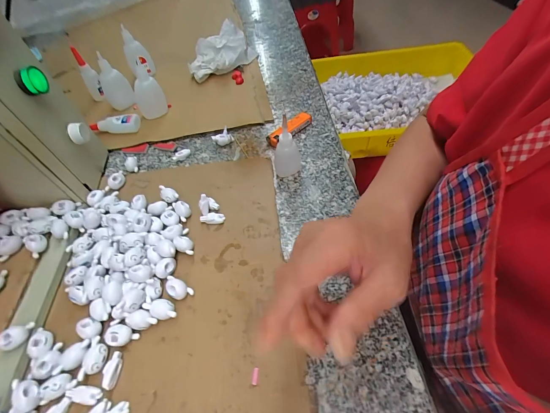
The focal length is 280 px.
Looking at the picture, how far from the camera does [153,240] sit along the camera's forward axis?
1.044ft

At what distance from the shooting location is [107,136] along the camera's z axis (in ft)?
1.503

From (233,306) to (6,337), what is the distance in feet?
0.676

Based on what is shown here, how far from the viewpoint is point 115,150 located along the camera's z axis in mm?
441

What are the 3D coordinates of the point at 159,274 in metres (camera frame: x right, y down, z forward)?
(-0.122, 0.072, 0.294)

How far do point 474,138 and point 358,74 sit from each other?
826 mm

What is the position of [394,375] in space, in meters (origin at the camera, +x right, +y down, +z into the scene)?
(0.103, 0.144, 0.237)

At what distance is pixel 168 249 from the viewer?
0.301m

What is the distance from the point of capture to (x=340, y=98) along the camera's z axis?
0.818 meters

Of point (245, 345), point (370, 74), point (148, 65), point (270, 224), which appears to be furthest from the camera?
point (370, 74)

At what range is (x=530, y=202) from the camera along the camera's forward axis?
17.0 cm

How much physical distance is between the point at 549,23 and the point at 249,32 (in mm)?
628

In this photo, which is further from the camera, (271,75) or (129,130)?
(271,75)

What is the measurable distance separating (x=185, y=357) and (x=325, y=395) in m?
0.129

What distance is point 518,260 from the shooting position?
0.173 m

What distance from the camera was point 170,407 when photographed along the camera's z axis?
9.18 inches

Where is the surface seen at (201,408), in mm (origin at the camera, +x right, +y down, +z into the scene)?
(-61, 169, 231)

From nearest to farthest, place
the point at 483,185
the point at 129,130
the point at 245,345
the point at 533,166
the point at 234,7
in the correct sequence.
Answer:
the point at 533,166, the point at 483,185, the point at 245,345, the point at 129,130, the point at 234,7

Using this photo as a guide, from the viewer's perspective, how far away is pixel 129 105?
1.663ft

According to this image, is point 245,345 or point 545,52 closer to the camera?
point 545,52

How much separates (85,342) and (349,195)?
32.2 centimetres

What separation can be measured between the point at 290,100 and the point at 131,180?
0.958 feet

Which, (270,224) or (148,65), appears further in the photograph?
(148,65)
